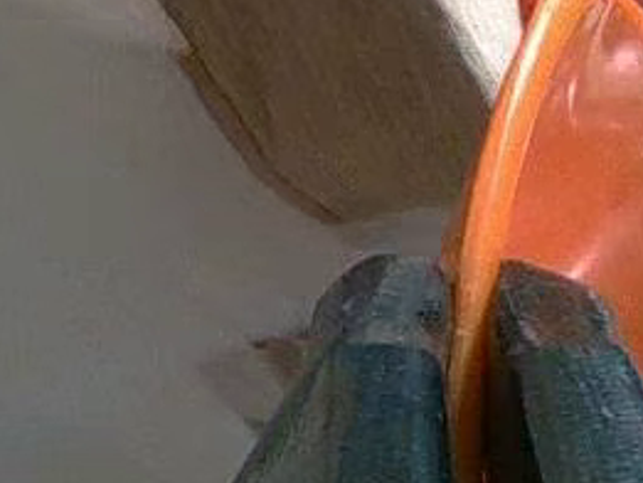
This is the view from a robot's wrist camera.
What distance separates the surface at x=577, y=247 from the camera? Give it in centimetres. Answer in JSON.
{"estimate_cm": 17.9}
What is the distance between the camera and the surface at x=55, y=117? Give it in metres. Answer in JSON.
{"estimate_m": 0.409}
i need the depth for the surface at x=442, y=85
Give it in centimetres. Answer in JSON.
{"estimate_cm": 34.6}
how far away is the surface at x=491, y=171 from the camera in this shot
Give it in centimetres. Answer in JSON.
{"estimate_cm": 9.0}
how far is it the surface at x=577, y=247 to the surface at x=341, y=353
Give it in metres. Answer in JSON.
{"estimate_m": 0.115}
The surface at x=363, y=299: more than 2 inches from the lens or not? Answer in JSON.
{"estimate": true}
